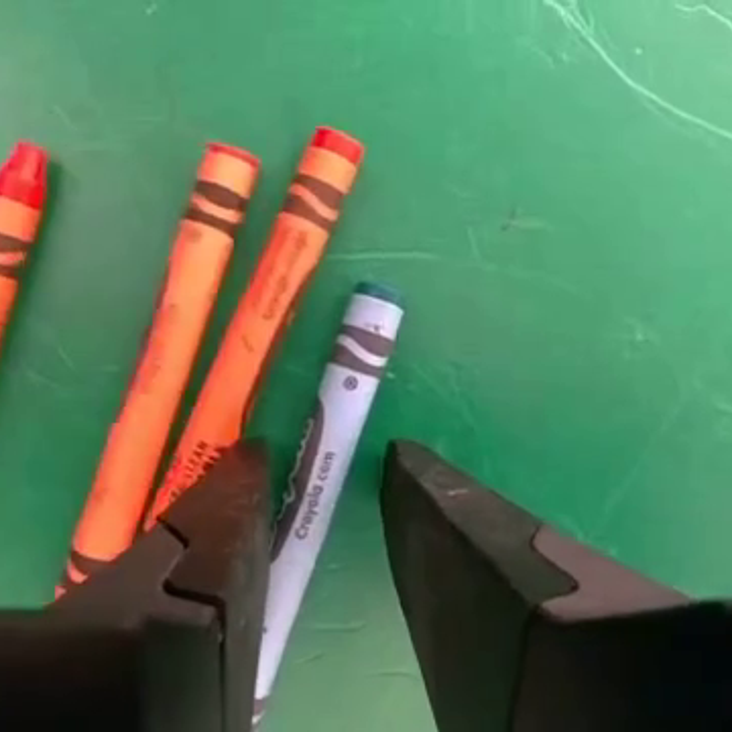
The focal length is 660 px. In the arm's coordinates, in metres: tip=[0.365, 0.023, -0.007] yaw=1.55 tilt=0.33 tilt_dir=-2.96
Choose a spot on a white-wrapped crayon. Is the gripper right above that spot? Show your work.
White-wrapped crayon: at (320, 458)
Where the gripper would land: (343, 471)
Gap right in the picture ≈ -0.004 m
Gap up in the picture ≈ 0.004 m
Picture right, in the arm's axes = (cos(yaw), sin(yaw)) = (cos(1.55), sin(1.55)) = (0.021, 1.000)
Picture up, in the arm's axes = (-sin(yaw), cos(yaw)) = (-1.000, 0.021)
Move = gap right · picture right + gap up · picture up = -0.004 · (0.021, 1.000) + 0.004 · (-1.000, 0.021) = (-0.004, -0.004) m
Goal = tip + move = (0.365, 0.023) + (-0.004, -0.004) = (0.361, 0.019) m
Distance to move = √((-0.004)² + (-0.004)²) = 0.006 m
Lined up (within 0.02 m)? 0.006 < 0.02, so yes
